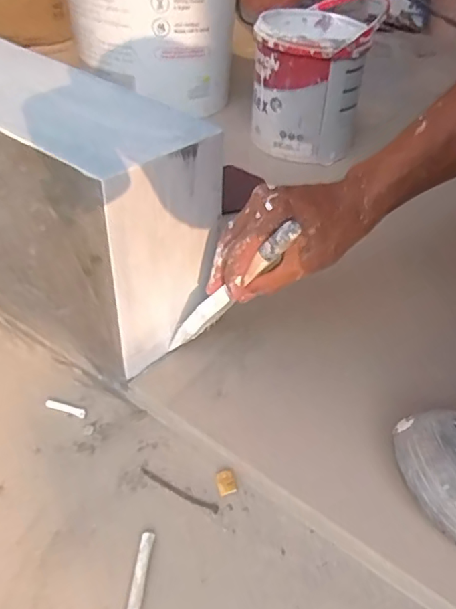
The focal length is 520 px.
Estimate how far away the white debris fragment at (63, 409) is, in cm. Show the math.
Edge pixels: (45, 401), (86, 415)
Actual size parallel to the image plane ≈ 3.9 cm
Size in pixels = sqrt((86 - 45)^2 + (415 - 401)^2) = 43 px
Distance = focal length * actual size / size in pixels = 520 * 3.9 / 43 = 47.2 cm
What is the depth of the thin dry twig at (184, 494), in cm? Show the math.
Edge pixels: (140, 471), (218, 511)
Actual size parallel to the image plane ≈ 7.2 cm
Size in pixels = sqrt((218 - 140)^2 + (511 - 471)^2) = 88 px
Distance = focal length * actual size / size in pixels = 520 * 7.2 / 88 = 42.5 cm
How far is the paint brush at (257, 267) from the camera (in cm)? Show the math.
Edge pixels: (169, 350), (299, 225)
Actual size parallel to the image plane ≈ 15.3 cm
Size in pixels = sqrt((299 - 169)^2 + (350 - 225)^2) = 180 px
Distance = focal length * actual size / size in pixels = 520 * 15.3 / 180 = 44.2 cm
